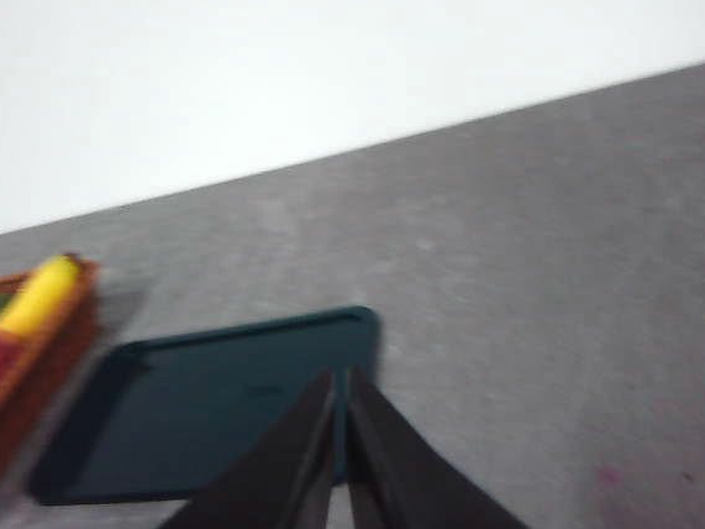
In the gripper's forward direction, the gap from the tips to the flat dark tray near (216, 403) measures 254mm.
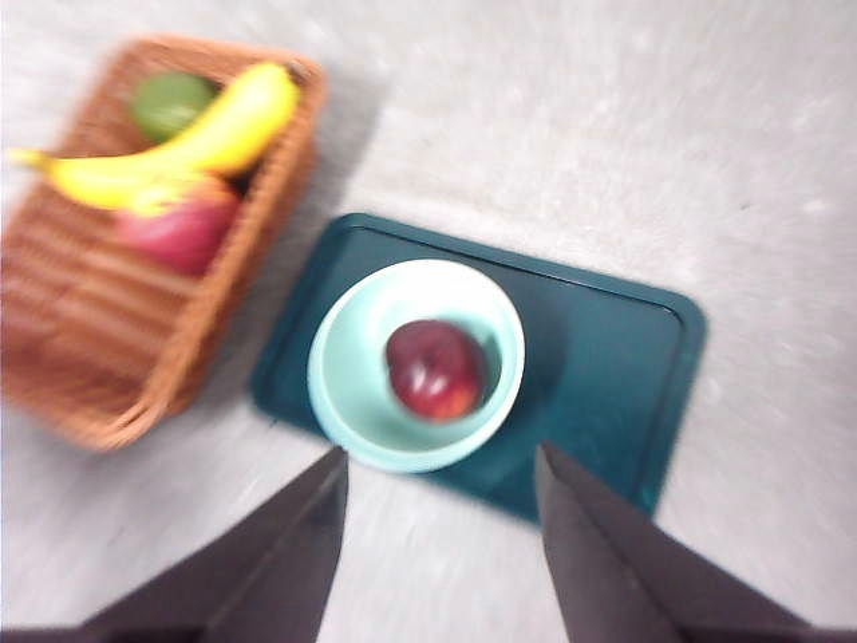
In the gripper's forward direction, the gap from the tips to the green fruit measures 366mm.
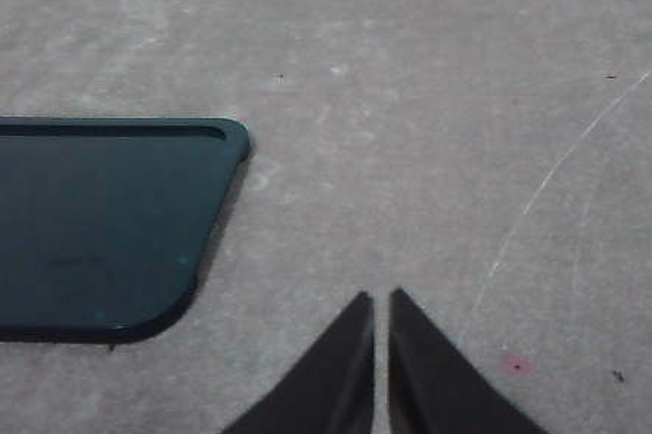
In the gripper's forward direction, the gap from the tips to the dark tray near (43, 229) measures 180mm.
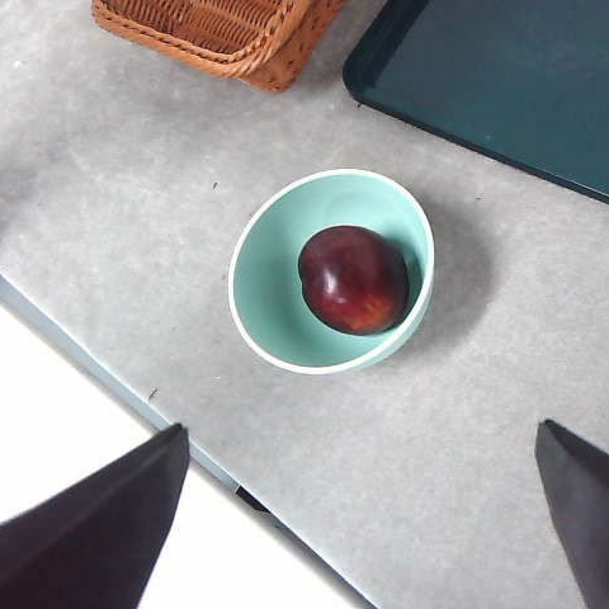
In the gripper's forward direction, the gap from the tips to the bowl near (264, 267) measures 226mm.
